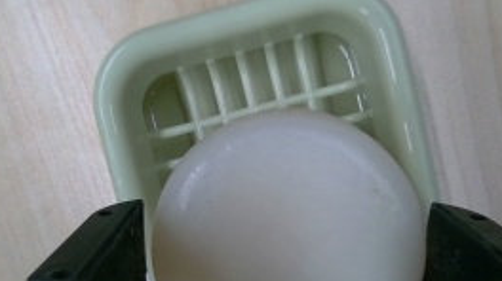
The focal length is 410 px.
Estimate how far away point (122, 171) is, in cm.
11.2
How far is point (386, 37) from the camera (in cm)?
10.3
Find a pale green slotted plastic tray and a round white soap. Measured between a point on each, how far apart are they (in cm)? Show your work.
Pale green slotted plastic tray: at (301, 48), depth ~ 11.8 cm
Round white soap: at (289, 242), depth ~ 7.4 cm
Gap across the image ~ 5.1 cm
Depth gap = 11.8 - 7.4 = 4.4 cm
Straight-line distance = sqrt(gap across the image**2 + depth gap**2) = sqrt(5.1**2 + 4.4**2) = 6.7 cm
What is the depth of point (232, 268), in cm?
7.6
